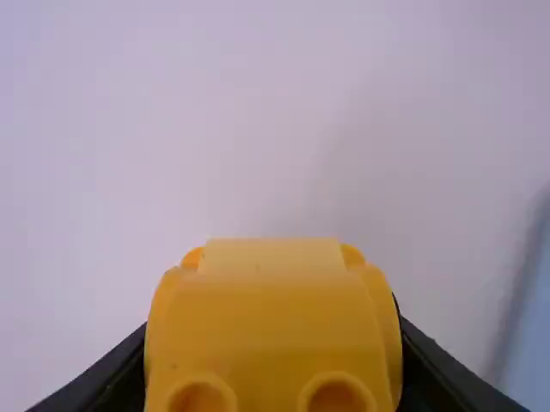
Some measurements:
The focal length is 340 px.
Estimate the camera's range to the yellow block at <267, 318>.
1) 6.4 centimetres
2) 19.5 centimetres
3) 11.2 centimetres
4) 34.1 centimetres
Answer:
1) 6.4 centimetres
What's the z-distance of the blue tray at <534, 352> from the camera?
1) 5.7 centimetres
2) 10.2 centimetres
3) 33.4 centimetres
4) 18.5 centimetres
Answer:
4) 18.5 centimetres
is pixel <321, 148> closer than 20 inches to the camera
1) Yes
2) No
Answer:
1) Yes
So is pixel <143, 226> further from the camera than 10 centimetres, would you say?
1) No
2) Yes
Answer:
2) Yes
